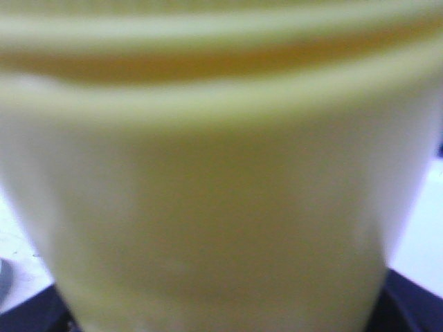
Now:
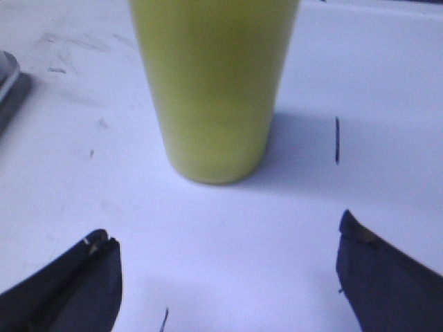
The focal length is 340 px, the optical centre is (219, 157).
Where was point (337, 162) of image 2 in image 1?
out of view
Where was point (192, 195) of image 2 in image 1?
out of view
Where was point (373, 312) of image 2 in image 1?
on the gripper
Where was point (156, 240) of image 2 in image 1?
out of view
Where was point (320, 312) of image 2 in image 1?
out of view
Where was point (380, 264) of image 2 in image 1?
on the gripper
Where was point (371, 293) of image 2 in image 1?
on the gripper
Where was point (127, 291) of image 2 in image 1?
out of view
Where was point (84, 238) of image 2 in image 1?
on the gripper
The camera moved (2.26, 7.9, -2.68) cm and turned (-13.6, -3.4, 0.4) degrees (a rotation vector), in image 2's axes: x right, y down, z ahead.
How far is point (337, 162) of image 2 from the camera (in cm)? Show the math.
Same point in image 1: out of view, so can't triangulate
Depth by eye: about 21.9 cm
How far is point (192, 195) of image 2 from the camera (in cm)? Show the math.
Same point in image 1: out of view, so can't triangulate
Depth by eye: about 20.6 cm
